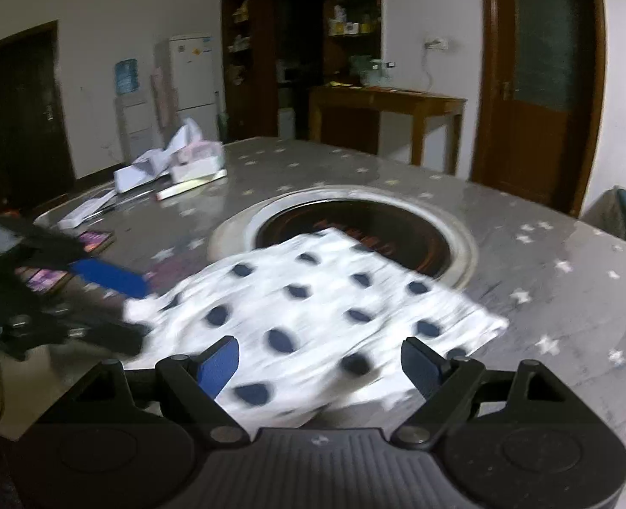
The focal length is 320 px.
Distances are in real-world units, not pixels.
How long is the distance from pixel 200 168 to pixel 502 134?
2.25 metres

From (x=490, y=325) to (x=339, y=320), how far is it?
4.87 inches

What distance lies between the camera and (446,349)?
20.5cm

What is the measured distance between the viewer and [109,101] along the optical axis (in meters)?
2.74

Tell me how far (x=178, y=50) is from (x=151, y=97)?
679mm

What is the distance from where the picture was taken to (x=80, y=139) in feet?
8.79

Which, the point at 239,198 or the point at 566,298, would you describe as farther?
the point at 239,198

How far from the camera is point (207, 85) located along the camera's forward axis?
3.14 meters

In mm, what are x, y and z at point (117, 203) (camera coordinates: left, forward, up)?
(364, 503, 96)

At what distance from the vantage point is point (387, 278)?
27.6 cm

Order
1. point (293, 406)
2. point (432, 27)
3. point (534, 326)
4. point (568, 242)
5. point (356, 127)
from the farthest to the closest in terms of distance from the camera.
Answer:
point (356, 127)
point (432, 27)
point (568, 242)
point (534, 326)
point (293, 406)

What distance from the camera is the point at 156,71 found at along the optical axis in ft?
9.44

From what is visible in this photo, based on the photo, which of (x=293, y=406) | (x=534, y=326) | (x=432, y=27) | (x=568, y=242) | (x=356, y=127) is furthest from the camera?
(x=356, y=127)

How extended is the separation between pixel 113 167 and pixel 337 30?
9.393ft

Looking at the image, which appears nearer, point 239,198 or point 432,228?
point 432,228

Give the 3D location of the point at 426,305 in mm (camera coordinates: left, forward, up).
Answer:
(-88, 233, -39)

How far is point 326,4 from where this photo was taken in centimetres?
227.7

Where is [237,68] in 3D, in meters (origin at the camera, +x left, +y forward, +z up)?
(0.968, 3.448, 2.369)

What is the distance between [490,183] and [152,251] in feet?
8.04

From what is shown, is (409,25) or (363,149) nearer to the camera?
(409,25)

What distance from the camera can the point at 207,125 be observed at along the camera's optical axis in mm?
3336

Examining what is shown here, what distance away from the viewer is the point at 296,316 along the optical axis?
221 millimetres

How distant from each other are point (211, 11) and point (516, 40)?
139.53 inches
